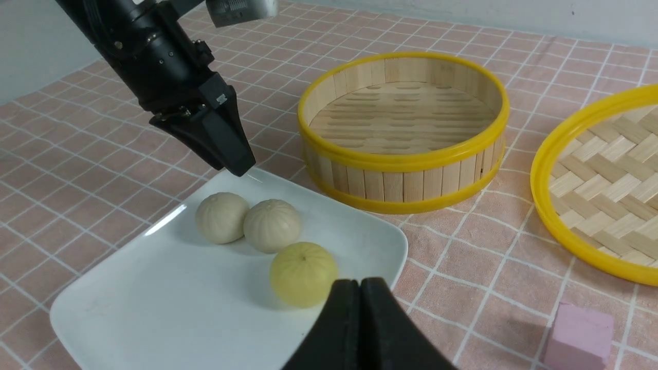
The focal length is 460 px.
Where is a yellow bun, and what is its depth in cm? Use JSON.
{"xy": [304, 272], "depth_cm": 36.5}
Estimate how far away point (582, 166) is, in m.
0.429
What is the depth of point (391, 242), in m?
0.399
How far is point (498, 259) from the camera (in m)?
0.387
